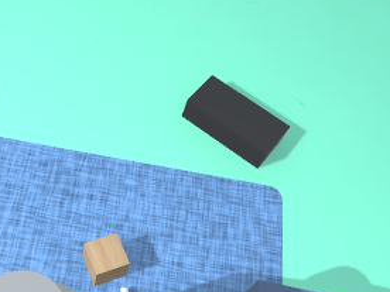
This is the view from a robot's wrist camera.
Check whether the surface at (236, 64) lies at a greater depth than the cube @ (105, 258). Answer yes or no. yes
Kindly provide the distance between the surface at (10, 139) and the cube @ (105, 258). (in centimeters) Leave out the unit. 13.8
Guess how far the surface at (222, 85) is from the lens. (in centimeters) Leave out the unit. 44.3
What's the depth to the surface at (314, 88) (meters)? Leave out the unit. 0.498
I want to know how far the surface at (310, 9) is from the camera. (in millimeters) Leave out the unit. 563
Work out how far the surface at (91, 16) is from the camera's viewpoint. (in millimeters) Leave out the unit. 488
